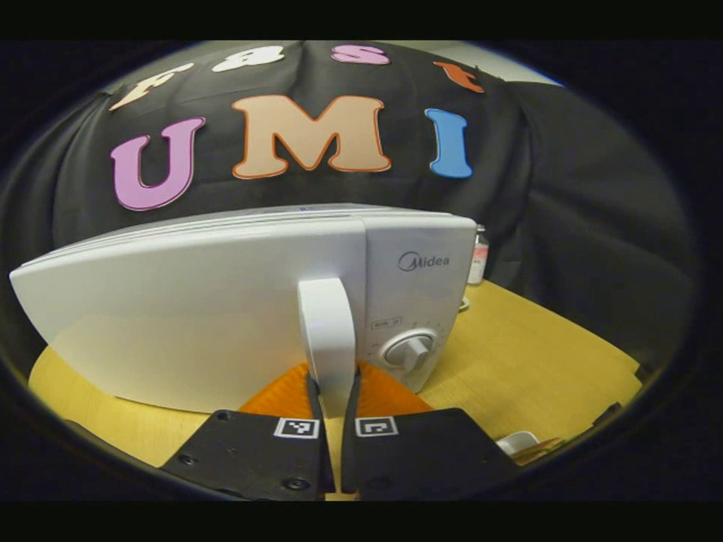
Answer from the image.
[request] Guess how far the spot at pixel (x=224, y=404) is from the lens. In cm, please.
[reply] Somewhere near 15 centimetres.
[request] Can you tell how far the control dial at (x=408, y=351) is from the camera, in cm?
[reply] 15 centimetres.
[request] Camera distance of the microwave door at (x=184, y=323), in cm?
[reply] The depth is 11 centimetres.
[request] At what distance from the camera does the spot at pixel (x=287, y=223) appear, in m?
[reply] 0.11 metres.
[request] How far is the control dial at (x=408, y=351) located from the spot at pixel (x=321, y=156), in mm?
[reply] approx 488 millimetres
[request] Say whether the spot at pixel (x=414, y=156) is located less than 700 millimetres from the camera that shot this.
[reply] Yes
